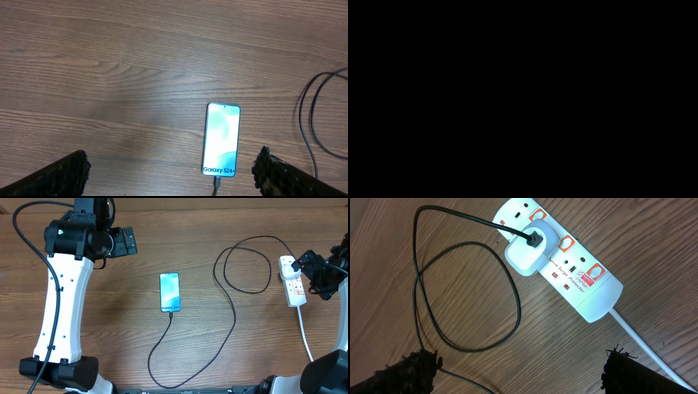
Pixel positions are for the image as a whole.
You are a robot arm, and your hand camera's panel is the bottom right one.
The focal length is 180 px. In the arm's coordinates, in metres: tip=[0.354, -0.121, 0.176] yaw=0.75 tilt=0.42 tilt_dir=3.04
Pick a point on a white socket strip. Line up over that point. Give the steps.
White socket strip: at (589, 288)
Going straight down, the gripper lands at: (556, 304)
Offset right in the image ~ 0.044 m
Offset up in the image ~ 0.028 m
Image right, in the arm's axes = (cos(yaw), sin(yaw)) = (cos(0.75), sin(0.75)) = (0.732, 0.682)
Image up, in the arm's axes = (-sin(yaw), cos(yaw)) = (-0.682, 0.732)
Move = offset right * image right + offset up * image up = 0.044 * (0.732, 0.682) + 0.028 * (-0.682, 0.732) = (0.013, 0.051) m
Target = tip + move = (0.354, -0.121) + (0.013, 0.051) = (0.367, -0.070) m
Length of the move = sqrt(0.013**2 + 0.051**2) = 0.053 m
Lined up already (within 0.02 m)? 0.053 >= 0.02, so no
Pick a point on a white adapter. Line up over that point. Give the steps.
White adapter: at (526, 250)
Going straight down, the gripper lands at: (556, 304)
Offset right in the image ~ -0.032 m
Offset up in the image ~ 0.074 m
Image right, in the arm's axes = (cos(yaw), sin(yaw)) = (cos(0.75), sin(0.75)) = (0.732, 0.682)
Image up, in the arm's axes = (-sin(yaw), cos(yaw)) = (-0.682, 0.732)
Move = offset right * image right + offset up * image up = -0.032 * (0.732, 0.682) + 0.074 * (-0.682, 0.732) = (-0.074, 0.032) m
Target = tip + move = (0.354, -0.121) + (-0.074, 0.032) = (0.280, -0.089) m
Length of the move = sqrt((-0.074)**2 + 0.032**2) = 0.081 m
Lined up already (within 0.02 m)? 0.081 >= 0.02, so no
